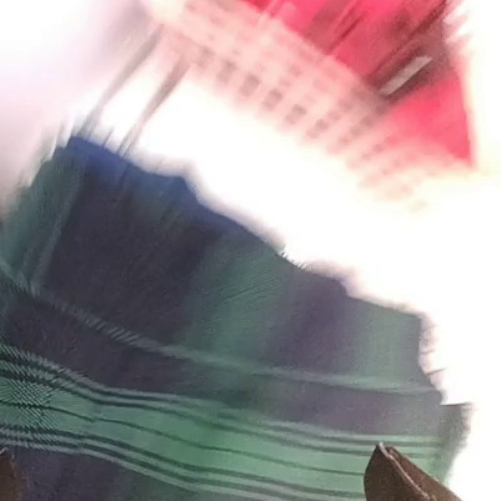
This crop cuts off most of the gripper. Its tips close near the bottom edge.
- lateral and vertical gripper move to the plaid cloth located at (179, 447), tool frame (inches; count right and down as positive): [-0.2, 2.6]
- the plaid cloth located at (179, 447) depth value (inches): 7.1
